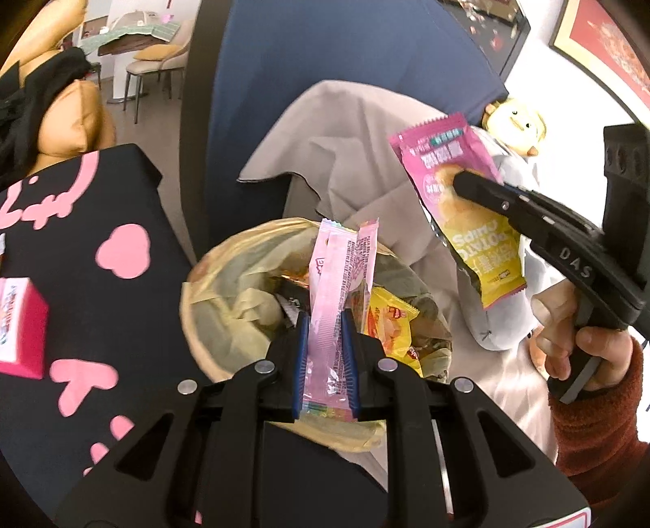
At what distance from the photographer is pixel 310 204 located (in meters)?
0.420

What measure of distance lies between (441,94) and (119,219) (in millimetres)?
713

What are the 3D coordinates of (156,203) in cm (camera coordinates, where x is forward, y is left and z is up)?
(24.6, 20.0, 6.7)

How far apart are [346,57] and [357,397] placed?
17.73 inches

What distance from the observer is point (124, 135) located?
115.8 centimetres

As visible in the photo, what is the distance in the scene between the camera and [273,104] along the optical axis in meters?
0.332

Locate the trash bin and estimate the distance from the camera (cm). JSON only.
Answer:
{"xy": [203, 280], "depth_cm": 19.1}

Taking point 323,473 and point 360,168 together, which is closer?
point 323,473

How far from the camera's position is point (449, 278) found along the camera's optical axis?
1.201 ft

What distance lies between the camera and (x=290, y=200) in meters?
0.483

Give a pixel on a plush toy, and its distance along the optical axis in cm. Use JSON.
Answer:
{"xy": [516, 122], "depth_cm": 56.5}

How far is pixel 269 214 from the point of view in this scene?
51.9 cm

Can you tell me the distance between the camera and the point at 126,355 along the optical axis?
13.7cm

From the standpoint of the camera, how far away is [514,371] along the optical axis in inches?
11.42

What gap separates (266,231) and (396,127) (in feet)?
0.616

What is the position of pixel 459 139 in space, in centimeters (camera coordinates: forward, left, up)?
(13.1, -8.8, 7.8)

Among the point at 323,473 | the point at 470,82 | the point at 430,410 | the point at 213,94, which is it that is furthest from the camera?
the point at 470,82

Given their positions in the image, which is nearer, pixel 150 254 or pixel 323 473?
pixel 323 473

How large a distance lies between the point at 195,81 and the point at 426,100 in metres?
0.534

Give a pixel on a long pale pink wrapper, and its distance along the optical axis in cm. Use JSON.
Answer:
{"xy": [338, 276], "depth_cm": 13.4}
